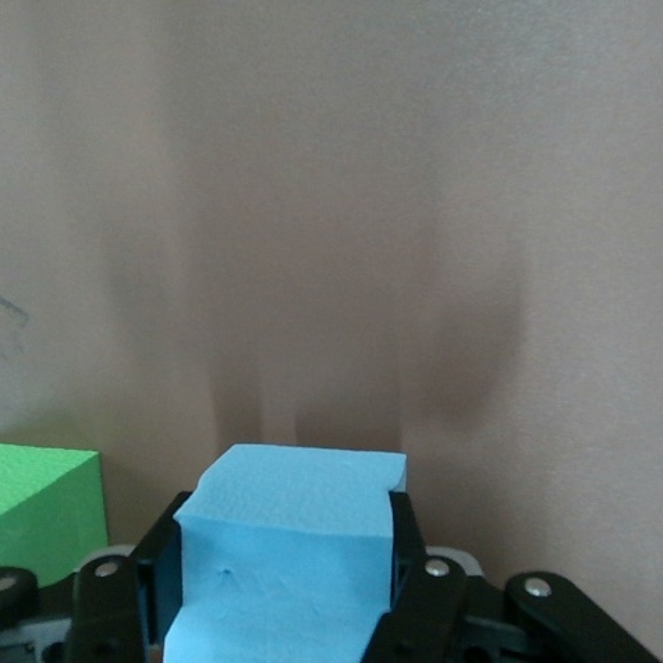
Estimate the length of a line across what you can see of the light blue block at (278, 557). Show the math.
Real size ≈ 5.2 cm
Edges: (183, 551), (390, 565)
Apparent size = √((390 - 183)² + (565 - 551)²) = 207 px
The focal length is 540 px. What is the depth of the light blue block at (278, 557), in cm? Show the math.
Distance = focal length × real size / apparent size = 540 × 5.2 / 207 = 13.6 cm
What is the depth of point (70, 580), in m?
0.12
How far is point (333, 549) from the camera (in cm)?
12.9
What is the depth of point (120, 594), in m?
0.10
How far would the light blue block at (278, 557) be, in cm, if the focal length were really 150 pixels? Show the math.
Distance = focal length × real size / apparent size = 150 × 5.2 / 207 = 3.8 cm
